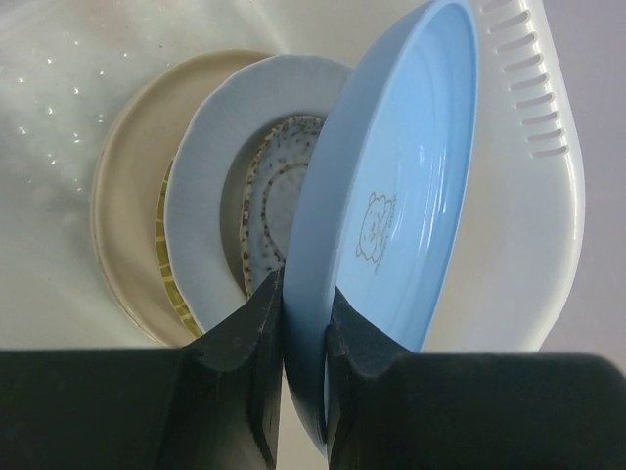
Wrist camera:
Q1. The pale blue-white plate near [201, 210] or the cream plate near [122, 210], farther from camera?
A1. cream plate

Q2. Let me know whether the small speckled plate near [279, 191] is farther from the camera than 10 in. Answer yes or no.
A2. No

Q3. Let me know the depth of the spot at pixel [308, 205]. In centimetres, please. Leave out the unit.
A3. 10.4

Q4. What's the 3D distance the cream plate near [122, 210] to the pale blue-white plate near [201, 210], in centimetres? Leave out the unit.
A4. 5.8

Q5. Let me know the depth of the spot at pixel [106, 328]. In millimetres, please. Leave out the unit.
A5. 229

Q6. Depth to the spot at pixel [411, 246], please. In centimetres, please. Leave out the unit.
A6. 24.7

